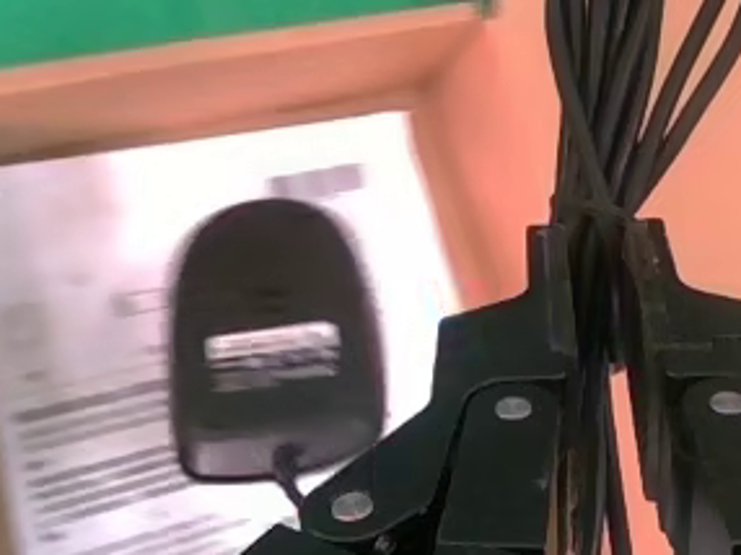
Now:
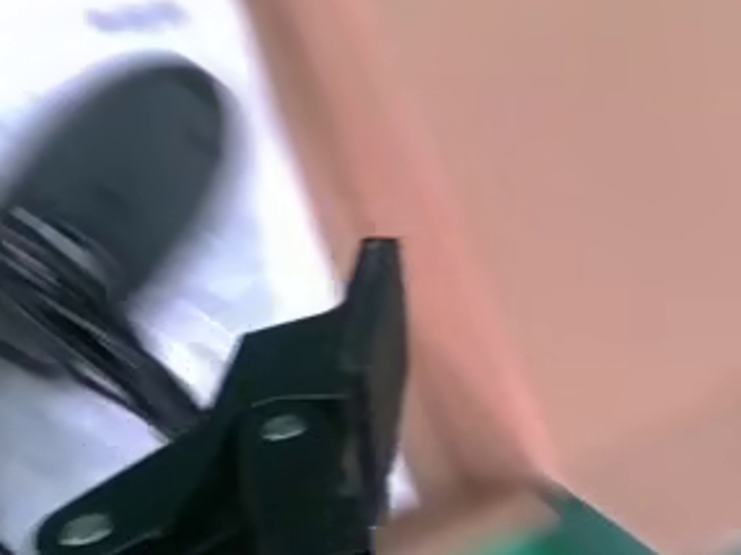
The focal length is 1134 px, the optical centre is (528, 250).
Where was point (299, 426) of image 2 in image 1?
on the gripper
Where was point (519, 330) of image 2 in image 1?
out of view
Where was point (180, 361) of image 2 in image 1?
out of view
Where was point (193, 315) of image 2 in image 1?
hidden
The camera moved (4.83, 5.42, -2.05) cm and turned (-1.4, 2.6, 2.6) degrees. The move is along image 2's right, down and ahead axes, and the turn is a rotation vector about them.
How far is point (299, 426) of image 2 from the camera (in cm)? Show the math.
Match in image 1: it moves with the camera, so can't triangulate
Estimated depth: about 11.2 cm
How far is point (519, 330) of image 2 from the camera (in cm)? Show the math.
Match in image 1: out of view, so can't triangulate
Estimated depth: about 35.7 cm
